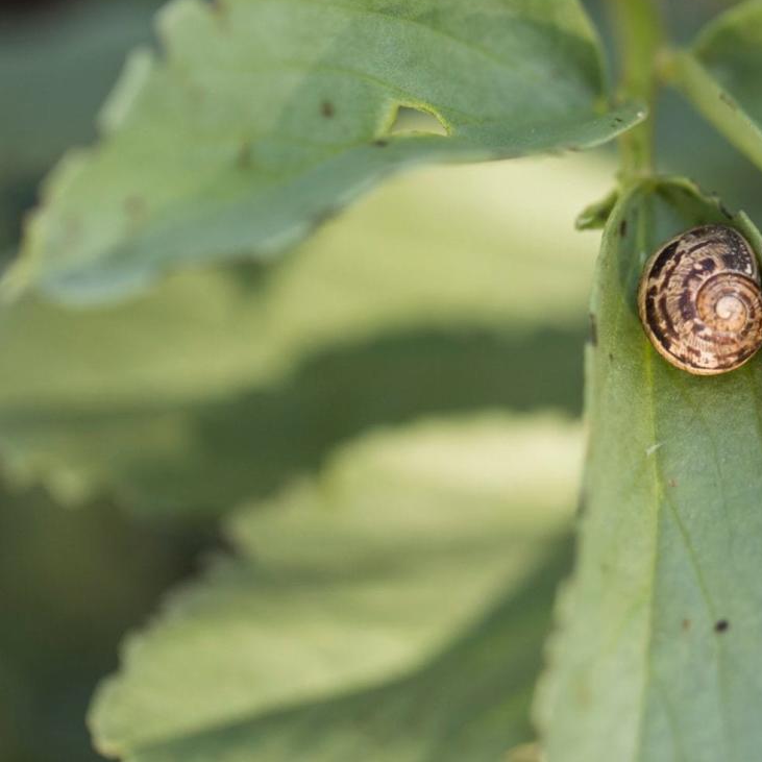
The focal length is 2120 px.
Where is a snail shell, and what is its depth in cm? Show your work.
Location: (705, 301)
Opposite edges: (696, 227), (712, 374)
Size in pixels = sqrt((712 - 696)^2 + (374 - 227)^2) = 148 px
Real size: about 1.6 cm
Distance = focal length * real size / size in pixels = 2120 * 1.6 / 148 = 22.9 cm
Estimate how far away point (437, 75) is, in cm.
22.2
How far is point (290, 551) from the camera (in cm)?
29.6
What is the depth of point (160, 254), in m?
0.199
